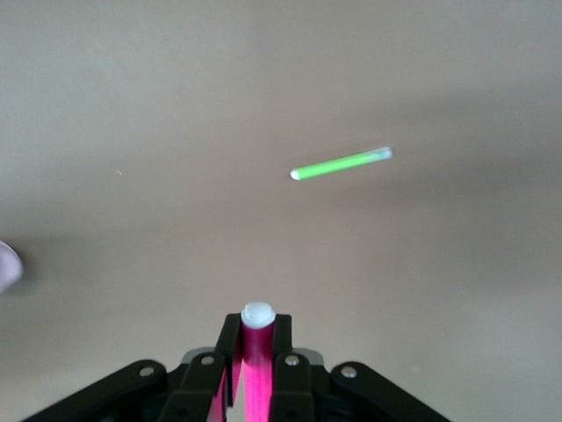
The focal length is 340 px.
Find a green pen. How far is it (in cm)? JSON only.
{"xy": [319, 169], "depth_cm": 46.2}
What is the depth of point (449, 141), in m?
0.44
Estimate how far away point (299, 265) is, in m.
0.53
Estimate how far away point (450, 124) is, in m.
0.44
